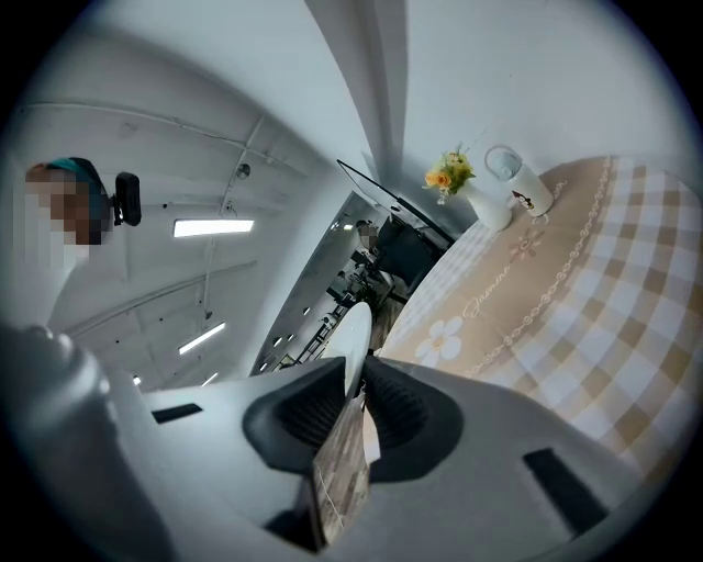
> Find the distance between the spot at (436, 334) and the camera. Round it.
0.4 m.
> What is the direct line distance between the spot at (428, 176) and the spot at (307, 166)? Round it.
3.0 m.
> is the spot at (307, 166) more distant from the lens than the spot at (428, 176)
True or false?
True.
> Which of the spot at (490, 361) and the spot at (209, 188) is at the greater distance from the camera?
The spot at (209, 188).
